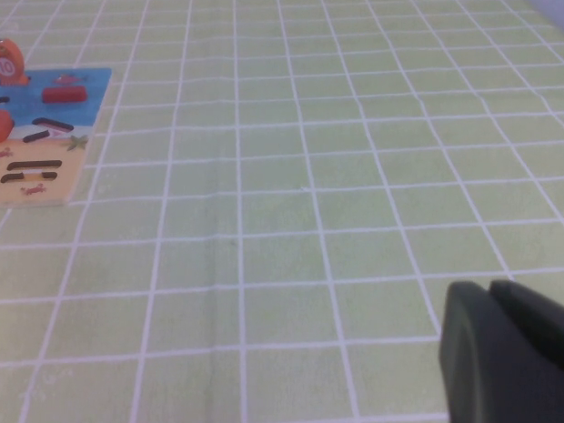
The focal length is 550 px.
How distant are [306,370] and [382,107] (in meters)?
0.24

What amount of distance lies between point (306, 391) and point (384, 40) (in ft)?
1.23

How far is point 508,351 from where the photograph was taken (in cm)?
8.5

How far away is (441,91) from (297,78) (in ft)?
0.38

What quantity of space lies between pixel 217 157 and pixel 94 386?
18.0 centimetres

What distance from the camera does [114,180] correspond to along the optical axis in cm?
35.9

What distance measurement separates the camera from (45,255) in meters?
0.31

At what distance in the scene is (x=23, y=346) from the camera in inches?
10.33

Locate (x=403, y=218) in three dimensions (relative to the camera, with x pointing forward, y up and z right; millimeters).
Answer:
(330, -4, 72)

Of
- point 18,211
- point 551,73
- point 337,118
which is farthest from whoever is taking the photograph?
point 551,73

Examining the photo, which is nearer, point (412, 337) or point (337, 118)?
point (412, 337)

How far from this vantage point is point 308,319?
27.3 cm

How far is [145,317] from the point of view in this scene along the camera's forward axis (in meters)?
0.28

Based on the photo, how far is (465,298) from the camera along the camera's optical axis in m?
0.11

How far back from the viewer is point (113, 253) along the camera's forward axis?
309 mm

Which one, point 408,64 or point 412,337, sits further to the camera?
point 408,64

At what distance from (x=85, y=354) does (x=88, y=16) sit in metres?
0.42

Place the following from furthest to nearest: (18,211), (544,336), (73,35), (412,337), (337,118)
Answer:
(73,35), (337,118), (18,211), (412,337), (544,336)

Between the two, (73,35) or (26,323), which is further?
(73,35)

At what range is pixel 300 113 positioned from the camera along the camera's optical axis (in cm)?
42.2

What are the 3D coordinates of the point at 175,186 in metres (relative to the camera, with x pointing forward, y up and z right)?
(0.354, 0.016, -0.069)

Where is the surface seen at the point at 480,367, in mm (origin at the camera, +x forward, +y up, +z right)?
(82, -23, 29)

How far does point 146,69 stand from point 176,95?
0.181 ft
